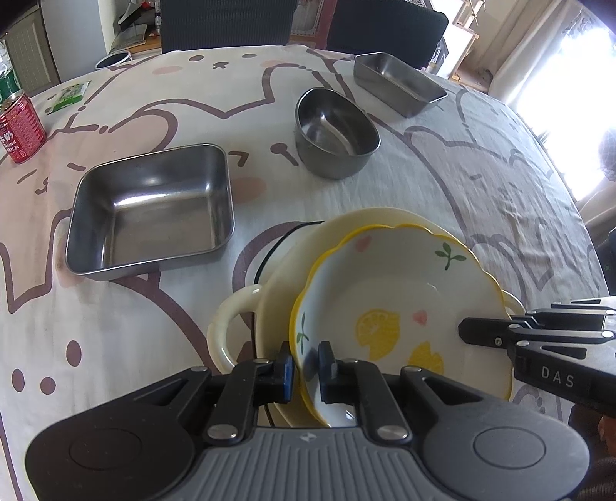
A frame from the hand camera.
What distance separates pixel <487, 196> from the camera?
Roughly 33.1cm.
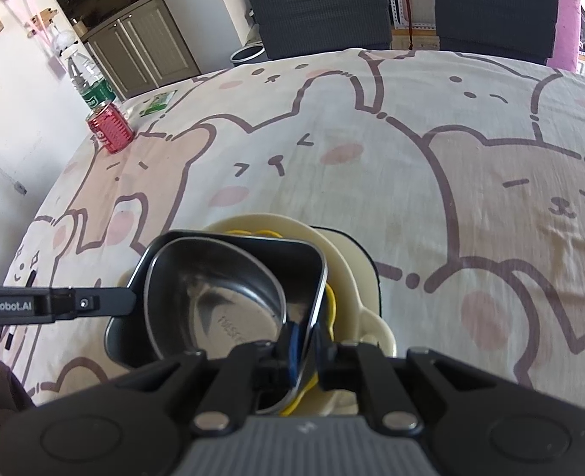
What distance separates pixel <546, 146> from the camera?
Roughly 28.3cm.
